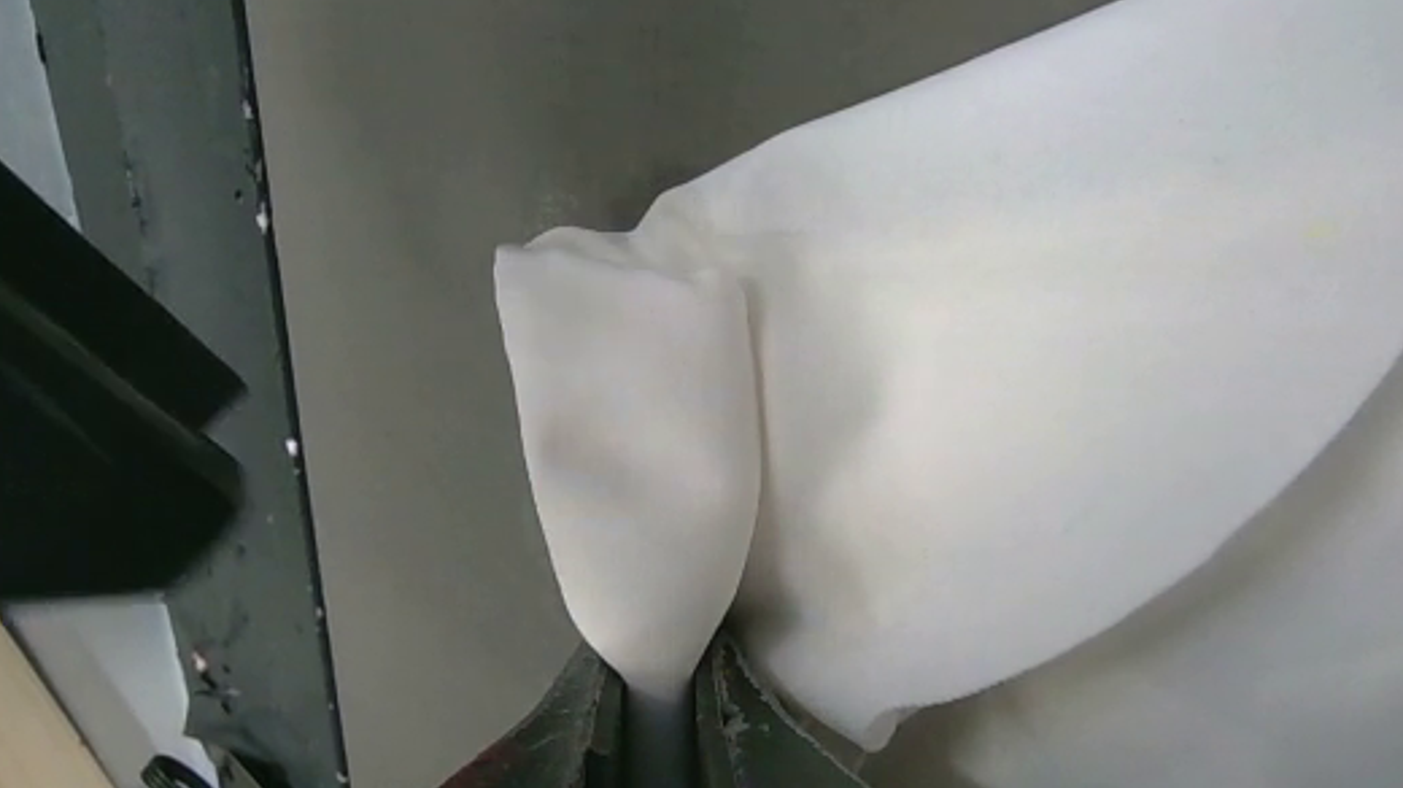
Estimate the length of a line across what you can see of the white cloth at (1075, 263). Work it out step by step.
Real span: about 5.1 cm
Endpoints: (990, 56), (1199, 565)
Span in the image = sqrt((1199 - 990)^2 + (565 - 56)^2) = 550 px
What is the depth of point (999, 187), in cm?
9.9
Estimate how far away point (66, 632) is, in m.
0.528
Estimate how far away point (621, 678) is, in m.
0.121
